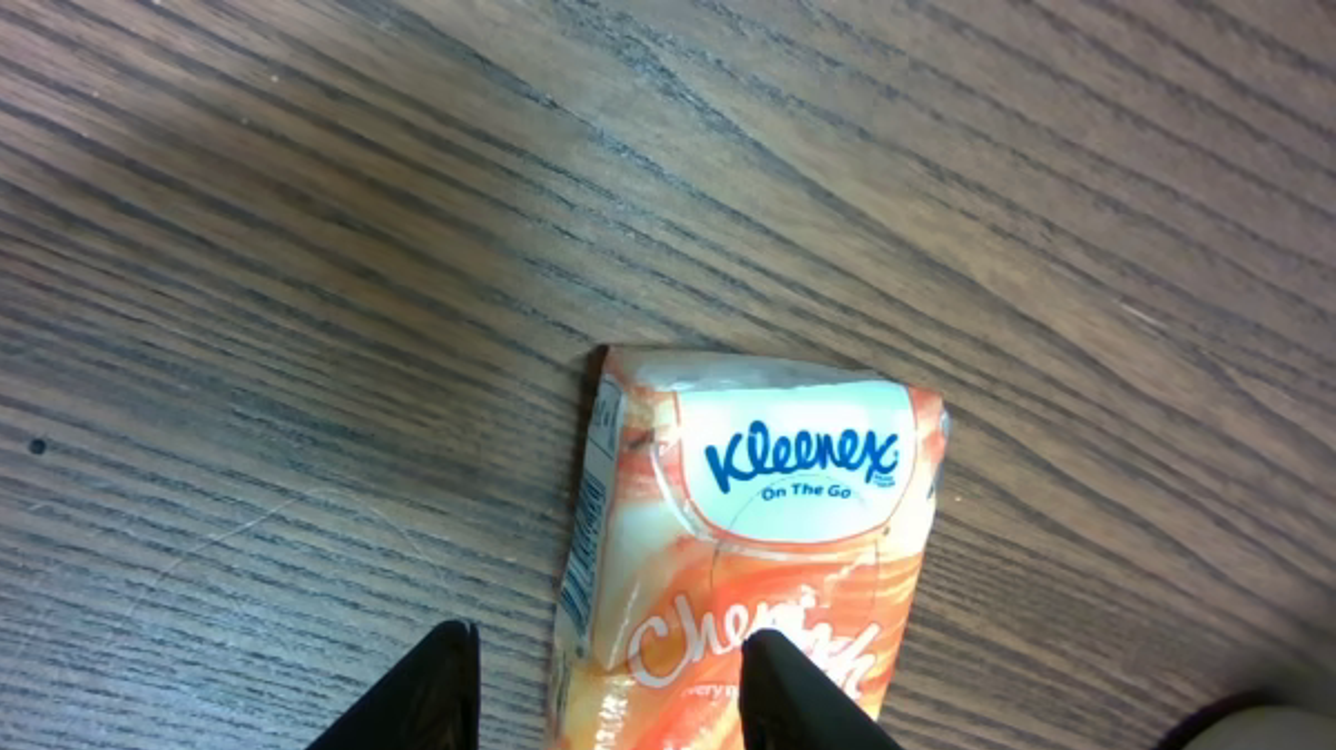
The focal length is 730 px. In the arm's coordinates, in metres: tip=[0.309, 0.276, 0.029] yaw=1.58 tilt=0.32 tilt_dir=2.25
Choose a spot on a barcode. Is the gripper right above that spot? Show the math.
Barcode: pixel (575, 597)
Spot straight below the gripper: (582, 586)
Gap right in the image: about -0.001 m
Gap up in the image: about -0.004 m
Image right, in the arm's axes = (cos(yaw), sin(yaw)) = (cos(1.58), sin(1.58)) = (-0.009, 1.000)
Image up, in the arm's axes = (-sin(yaw), cos(yaw)) = (-1.000, -0.009)
Move = gap right * image right + gap up * image up = -0.001 * (-0.009, 1.000) + (-0.004) * (-1.000, -0.009) = (0.004, -0.001) m
Goal = tip + move = (0.309, 0.276) + (0.004, -0.001) = (0.313, 0.275) m
Length of the move = sqrt(0.004^2 + (-0.001)^2) = 0.004 m
Lined up (within 0.02 m)? 0.004 < 0.02, so yes
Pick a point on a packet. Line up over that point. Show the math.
Packet: pixel (753, 515)
Spot straight below the gripper: (582, 586)
Gap right in the image: about 0.024 m
Gap up in the image: about 0.014 m
Image right, in the arm's axes = (cos(yaw), sin(yaw)) = (cos(1.58), sin(1.58)) = (-0.009, 1.000)
Image up, in the arm's axes = (-sin(yaw), cos(yaw)) = (-1.000, -0.009)
Move = gap right * image right + gap up * image up = 0.024 * (-0.009, 1.000) + 0.014 * (-1.000, -0.009) = (-0.014, 0.024) m
Goal = tip + move = (0.309, 0.276) + (-0.014, 0.024) = (0.295, 0.300) m
Length of the move = sqrt((-0.014)^2 + 0.024^2) = 0.028 m
Already lined up (within 0.02 m)? 0.028 >= 0.02, so no
